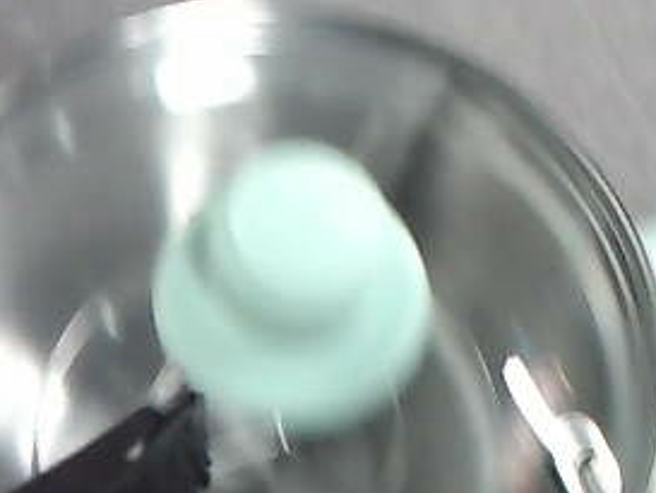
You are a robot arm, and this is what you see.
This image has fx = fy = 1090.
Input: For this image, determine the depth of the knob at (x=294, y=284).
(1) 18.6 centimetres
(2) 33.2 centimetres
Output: 1
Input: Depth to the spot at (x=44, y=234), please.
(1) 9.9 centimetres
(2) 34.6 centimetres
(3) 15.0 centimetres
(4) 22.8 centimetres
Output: 4
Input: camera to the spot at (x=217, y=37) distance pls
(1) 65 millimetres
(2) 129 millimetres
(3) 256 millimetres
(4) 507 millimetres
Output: 3
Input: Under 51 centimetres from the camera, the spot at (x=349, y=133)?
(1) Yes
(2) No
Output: 1
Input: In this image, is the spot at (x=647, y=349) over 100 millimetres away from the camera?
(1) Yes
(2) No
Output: 1
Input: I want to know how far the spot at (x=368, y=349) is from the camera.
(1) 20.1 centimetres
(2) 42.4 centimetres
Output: 1
